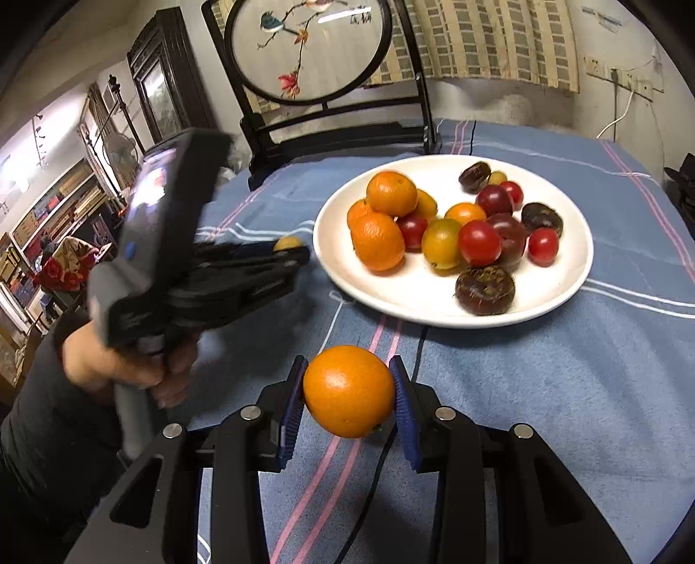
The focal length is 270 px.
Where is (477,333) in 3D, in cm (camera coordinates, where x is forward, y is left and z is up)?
(16.4, -8.6, -2.6)

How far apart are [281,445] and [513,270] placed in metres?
0.202

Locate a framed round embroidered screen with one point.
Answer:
[308,47]

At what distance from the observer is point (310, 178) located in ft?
1.355

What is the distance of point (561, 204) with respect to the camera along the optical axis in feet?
0.626

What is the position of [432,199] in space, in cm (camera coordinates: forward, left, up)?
(22.7, -7.7, 8.8)

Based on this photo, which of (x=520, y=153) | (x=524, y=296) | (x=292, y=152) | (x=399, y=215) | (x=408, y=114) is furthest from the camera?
(x=408, y=114)

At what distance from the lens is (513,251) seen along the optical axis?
0.164 meters

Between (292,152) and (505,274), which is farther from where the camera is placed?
(292,152)

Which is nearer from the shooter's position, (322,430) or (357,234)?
(322,430)

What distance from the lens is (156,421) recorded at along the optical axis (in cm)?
12.9

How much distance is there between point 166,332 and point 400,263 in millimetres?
178

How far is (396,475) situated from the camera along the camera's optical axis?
0.119 m

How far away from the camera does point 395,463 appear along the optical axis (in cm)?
12.4

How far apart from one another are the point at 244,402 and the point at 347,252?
0.498 ft

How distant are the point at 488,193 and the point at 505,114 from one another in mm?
908

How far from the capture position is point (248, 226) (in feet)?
1.157

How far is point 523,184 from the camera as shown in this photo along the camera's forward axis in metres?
0.233
